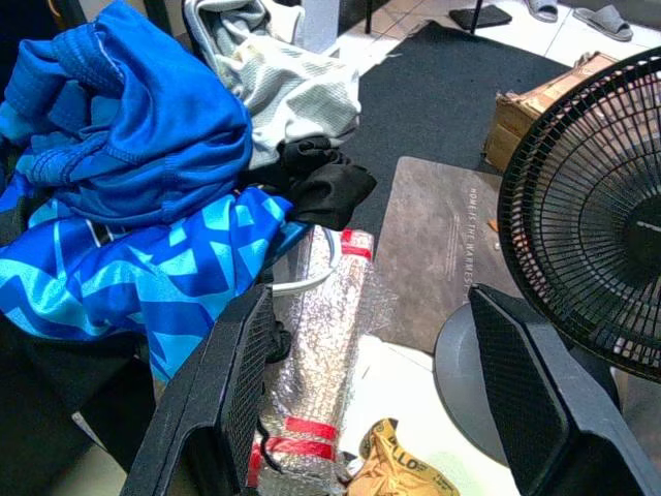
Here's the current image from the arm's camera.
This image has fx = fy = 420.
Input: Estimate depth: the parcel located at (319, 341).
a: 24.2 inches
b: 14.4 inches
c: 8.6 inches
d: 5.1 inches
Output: a: 24.2 inches
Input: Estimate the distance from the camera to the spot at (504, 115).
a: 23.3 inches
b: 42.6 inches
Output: b: 42.6 inches
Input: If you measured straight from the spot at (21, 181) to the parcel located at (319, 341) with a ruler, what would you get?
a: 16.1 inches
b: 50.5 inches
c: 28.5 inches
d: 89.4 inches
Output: a: 16.1 inches
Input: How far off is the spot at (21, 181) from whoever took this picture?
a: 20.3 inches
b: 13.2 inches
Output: b: 13.2 inches
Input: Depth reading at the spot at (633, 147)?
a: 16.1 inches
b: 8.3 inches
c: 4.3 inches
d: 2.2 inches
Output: a: 16.1 inches
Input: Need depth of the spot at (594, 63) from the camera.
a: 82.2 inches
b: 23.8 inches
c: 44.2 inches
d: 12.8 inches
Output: c: 44.2 inches
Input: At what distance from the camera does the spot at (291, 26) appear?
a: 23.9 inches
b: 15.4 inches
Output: b: 15.4 inches
